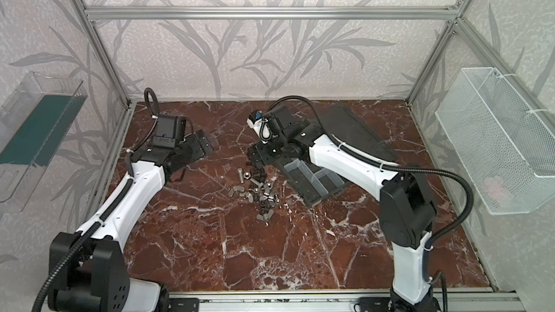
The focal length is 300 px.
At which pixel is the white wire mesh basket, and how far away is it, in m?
(525, 173), 0.615 m
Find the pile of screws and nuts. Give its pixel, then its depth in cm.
(256, 189), 96.9 cm
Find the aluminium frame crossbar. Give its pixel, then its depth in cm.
(108, 11), 96.2 cm
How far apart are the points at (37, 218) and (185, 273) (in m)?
0.416
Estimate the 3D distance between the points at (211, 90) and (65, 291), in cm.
91.3
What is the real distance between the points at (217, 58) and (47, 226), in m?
0.750
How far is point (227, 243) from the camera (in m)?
0.871
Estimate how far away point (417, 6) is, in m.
0.979
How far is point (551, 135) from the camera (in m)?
0.657
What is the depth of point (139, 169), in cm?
56.7
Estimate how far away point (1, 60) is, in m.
0.680
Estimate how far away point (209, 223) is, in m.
0.910
